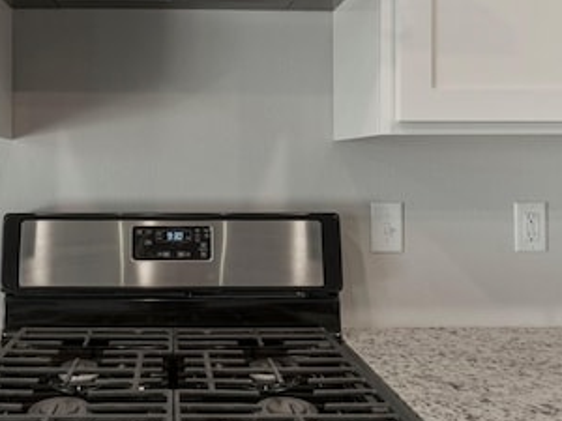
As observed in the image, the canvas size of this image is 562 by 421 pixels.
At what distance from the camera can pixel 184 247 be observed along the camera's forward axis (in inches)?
57.9

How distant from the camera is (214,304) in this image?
148cm

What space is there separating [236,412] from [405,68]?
27.4 inches

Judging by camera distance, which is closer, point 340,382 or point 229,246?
point 340,382

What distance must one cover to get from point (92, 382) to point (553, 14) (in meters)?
1.10

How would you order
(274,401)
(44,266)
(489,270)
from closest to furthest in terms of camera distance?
(274,401) < (44,266) < (489,270)

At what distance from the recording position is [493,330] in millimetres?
1667

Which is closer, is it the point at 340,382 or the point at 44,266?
the point at 340,382

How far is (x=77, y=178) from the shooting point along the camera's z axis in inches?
59.8

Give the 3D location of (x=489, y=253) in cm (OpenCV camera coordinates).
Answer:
(50, 10, 170)

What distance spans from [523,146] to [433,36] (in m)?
0.55

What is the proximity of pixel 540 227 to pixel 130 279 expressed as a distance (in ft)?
3.32

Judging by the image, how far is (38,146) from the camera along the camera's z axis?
4.92ft

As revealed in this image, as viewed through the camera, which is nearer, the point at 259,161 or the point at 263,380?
the point at 263,380

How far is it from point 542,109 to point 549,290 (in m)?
0.59

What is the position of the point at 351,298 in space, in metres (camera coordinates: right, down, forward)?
(0.16, 0.21, 1.64)

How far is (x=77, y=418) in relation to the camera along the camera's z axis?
0.94m

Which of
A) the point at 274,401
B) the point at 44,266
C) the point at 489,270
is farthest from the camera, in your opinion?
the point at 489,270

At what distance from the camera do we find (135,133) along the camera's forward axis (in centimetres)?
154

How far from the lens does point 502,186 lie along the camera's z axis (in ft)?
5.56

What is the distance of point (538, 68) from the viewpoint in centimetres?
130

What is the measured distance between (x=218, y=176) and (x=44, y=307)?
0.52 metres

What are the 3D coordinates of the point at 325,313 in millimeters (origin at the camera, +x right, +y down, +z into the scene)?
(94, 234, 1528)
